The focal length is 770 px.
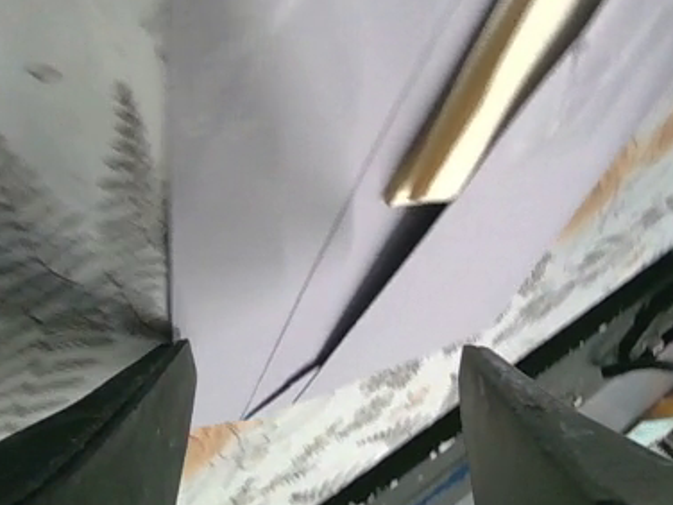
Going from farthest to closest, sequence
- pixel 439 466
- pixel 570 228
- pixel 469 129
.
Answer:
1. pixel 439 466
2. pixel 570 228
3. pixel 469 129

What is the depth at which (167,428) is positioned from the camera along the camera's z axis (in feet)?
0.41

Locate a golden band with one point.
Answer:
[545,6]

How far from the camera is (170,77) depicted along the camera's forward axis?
0.10 metres

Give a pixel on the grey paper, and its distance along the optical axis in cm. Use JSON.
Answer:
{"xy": [321, 95], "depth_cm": 12.7}

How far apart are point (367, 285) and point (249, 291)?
0.134 feet

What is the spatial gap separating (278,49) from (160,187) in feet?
0.09

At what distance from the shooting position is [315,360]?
0.20 m

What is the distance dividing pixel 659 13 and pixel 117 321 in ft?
0.47

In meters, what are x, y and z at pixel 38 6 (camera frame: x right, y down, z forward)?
(-0.033, -0.027, 0.085)

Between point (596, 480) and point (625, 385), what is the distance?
0.53 meters

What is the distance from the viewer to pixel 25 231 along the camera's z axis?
10.7 cm

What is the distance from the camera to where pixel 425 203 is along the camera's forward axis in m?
0.17

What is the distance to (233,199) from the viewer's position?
131mm

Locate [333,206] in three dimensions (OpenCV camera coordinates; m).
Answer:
(-0.001, -0.009, 0.152)

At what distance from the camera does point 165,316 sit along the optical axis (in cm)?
14.1

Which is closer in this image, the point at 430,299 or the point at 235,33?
the point at 235,33

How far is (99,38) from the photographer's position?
0.09 meters

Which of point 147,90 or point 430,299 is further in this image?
point 430,299
